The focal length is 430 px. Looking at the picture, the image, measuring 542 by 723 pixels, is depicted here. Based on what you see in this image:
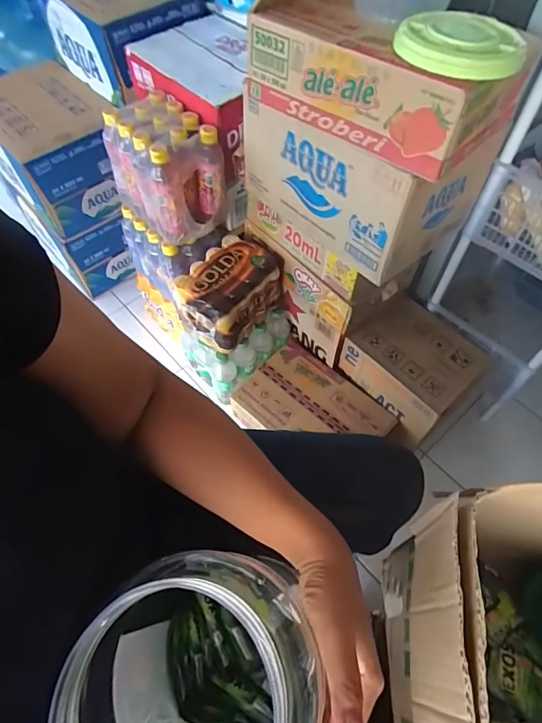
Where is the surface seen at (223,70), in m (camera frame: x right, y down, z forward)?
(-0.095, -0.575, 0.858)

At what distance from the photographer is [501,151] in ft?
2.284

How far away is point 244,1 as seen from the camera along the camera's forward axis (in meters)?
0.870

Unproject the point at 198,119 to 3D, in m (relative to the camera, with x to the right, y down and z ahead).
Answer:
(-0.136, -0.455, 0.813)

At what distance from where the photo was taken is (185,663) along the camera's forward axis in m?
0.366

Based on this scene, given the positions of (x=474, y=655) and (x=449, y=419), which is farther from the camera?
(x=449, y=419)

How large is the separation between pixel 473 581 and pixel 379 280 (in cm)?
49.9

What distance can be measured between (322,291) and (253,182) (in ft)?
0.822

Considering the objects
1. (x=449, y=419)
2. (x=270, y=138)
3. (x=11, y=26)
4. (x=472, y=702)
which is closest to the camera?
(x=472, y=702)

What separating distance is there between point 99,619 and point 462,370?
33.89 inches

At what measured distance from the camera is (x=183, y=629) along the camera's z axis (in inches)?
15.12

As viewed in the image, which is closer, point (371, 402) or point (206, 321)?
point (206, 321)

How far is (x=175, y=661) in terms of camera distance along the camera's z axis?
36.9cm

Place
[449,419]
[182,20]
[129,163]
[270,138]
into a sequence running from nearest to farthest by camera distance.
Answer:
1. [270,138]
2. [129,163]
3. [182,20]
4. [449,419]

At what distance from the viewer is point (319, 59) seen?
0.552 meters

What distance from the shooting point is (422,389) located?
2.965 feet

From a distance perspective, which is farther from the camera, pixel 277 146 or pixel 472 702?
pixel 277 146

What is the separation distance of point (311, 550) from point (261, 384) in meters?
0.716

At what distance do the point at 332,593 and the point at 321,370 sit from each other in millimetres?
786

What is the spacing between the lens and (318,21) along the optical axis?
1.885 ft

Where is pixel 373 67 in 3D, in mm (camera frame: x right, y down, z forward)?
(121, -350, 515)

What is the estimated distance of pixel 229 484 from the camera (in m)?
0.365

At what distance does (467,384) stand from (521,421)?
41.7 cm
